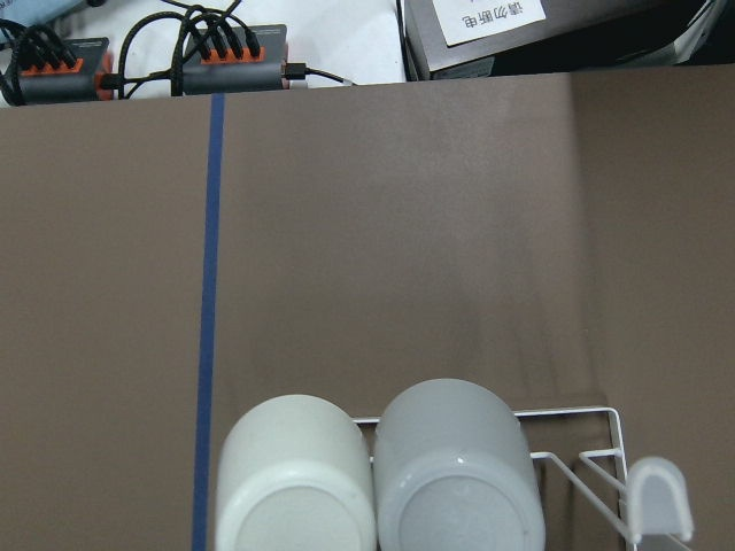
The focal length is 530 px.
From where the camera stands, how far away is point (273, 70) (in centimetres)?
47.0

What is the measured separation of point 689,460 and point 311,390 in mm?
241

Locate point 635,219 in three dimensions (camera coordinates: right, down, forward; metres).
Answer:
(0.177, -0.036, 0.353)

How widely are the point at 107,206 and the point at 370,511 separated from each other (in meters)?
0.305

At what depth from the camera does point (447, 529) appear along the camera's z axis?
0.187 m

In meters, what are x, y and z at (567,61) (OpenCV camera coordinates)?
(0.167, -0.179, 0.446)

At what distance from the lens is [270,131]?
0.385 metres

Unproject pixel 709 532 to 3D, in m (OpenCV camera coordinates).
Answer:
(0.206, 0.157, 0.320)

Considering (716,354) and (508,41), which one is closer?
(716,354)

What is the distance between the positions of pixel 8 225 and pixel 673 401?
0.478m

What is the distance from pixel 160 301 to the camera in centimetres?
37.4

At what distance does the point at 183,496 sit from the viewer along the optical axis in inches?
13.85

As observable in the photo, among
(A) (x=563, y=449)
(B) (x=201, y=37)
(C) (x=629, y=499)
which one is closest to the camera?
(C) (x=629, y=499)

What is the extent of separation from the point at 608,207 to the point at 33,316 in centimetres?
40.9

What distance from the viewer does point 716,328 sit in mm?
338

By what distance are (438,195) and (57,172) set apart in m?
0.283

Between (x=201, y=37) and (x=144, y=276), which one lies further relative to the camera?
(x=201, y=37)

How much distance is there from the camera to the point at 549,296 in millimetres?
350

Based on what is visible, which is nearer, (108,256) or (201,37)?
(108,256)

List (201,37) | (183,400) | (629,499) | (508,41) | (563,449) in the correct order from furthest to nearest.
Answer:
(201,37) > (508,41) > (183,400) > (563,449) > (629,499)

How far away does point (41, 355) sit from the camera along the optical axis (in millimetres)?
376

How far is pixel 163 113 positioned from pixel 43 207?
0.372 ft

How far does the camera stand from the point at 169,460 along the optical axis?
356 mm
